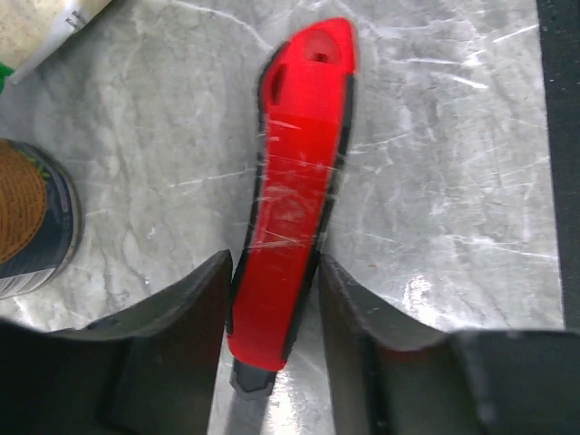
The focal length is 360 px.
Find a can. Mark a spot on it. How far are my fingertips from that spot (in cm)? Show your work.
Where the fingertips would meet: pixel (274, 262), depth ≈ 14.9 cm
Can: pixel (41, 222), depth ≈ 14.2 cm
Forward = object depth - fingertip depth = 14.2 - 14.9 = -0.7 cm
Right of the fingertips ≈ -9.4 cm
Down from the fingertips ≈ -1.7 cm
Straight-line distance = √(forward² + right² + down²) = √((-0.7)² + (-9.4)² + (-1.7)²) = 9.6 cm
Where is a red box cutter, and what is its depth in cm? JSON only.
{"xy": [306, 81], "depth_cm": 12.9}
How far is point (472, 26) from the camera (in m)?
0.150
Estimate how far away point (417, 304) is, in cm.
15.4
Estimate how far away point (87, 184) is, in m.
0.166
